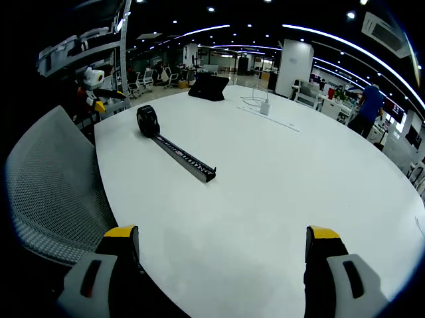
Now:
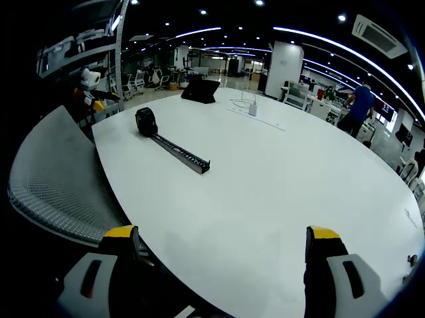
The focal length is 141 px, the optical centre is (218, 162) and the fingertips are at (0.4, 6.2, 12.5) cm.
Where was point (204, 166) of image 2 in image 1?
[209, 174]
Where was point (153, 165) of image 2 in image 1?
[152, 170]
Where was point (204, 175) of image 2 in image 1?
[209, 184]
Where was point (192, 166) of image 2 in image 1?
[196, 173]
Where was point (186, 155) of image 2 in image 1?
[189, 159]
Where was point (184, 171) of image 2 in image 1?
[186, 178]
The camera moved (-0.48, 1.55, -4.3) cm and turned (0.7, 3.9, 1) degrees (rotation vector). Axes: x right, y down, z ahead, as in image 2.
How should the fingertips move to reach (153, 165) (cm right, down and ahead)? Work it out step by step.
Same point in image 1: (152, 170)
Lens distortion: small
Corrected for the turn = (152, 170) rotated by (-0.7, -3.9, -1) degrees = (140, 173)
Parallax in x = 140 − 153 = -13 px
Pixels from centre = 140 − 218 = -78 px
Depth = (focal length × move right − pixels from centre × move ahead) / parallax = (141 × (-0.48) − (-78) × (-4.3)) / (-13) = (-67.68 − 335.4) / (-13) = -403.08 / (-13) = 31.0 cm
Right of the camera ≈ -15.3 cm
Down from the camera ≈ 0.6 cm
Offset = (right, down, depth) − fingertips = (-15.3, 0.6, 31.0) − (0.4, 6.2, 12.5) = (-15.7, -5.6, 18.5) cm
Between the fingers? no
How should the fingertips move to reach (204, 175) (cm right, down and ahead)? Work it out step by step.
Same point in image 1: (209, 184)
Lens distortion: small
Corrected for the turn = (209, 184) rotated by (-0.7, -3.9, -1) degrees = (200, 186)
Parallax in y = 186 − 175 = 11 px
Pixels from centre = 186 − 162 = 24 px
Depth = (focal length × move down − pixels from centre × move ahead) / parallax = (141 × 1.55 − 24 × (-4.3)) / 11 = (218.55 − (-103.2)) / 11 = 321.75 / 11 = 29.2 cm
Right of the camera = (x − centre x) × depth / focal length = (204 − 218) × 29.2 / 141 = -2.9 cm
Down from the camera = (y − centre y) × depth / focal length = (175 − 162) × 29.2 / 141 = 2.7 cm
Offset = (right, down, depth) − fingertips = (-2.9, 2.7, 29.2) − (0.4, 6.2, 12.5) = (-3.3, -3.5, 16.7) cm
Between the fingers? no
